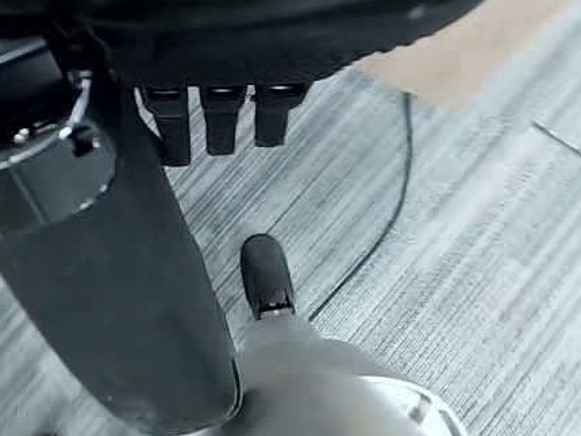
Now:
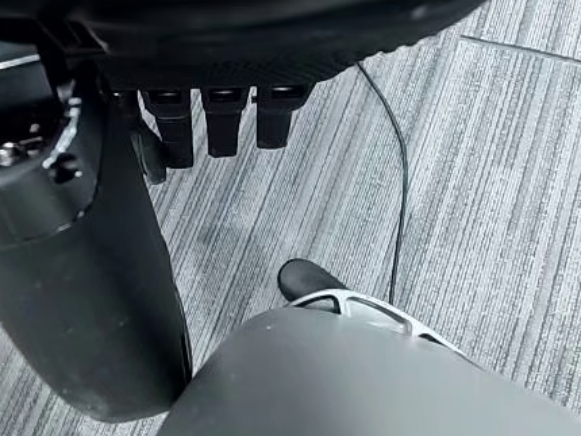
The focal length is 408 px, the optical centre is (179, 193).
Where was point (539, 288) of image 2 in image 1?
[505, 382]
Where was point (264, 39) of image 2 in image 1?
on the gripper
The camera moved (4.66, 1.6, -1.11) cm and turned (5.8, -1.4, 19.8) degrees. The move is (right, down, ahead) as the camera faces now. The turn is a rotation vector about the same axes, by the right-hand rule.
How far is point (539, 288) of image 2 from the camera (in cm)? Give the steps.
In image 1: (505, 382)
Lens distortion: small
With the camera's turn undone = (505, 382) rotated by (-5.8, 1.4, -19.8) degrees = (590, 304)
Parallax in x = 590 - 539 = 51 px
Pixels from centre = 590 - 179 = 411 px
Depth = (focal length * move right - pixels from centre * move ahead) / parallax = (408 * 4.66 - 411 * (-1.11)) / 51 = (1901.28 - (-456.21)) / 51 = 2357.49 / 51 = 46.2 cm
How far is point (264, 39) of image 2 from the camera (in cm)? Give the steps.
In image 1: it moves with the camera, so can't triangulate
Estimated depth: about 6.0 cm
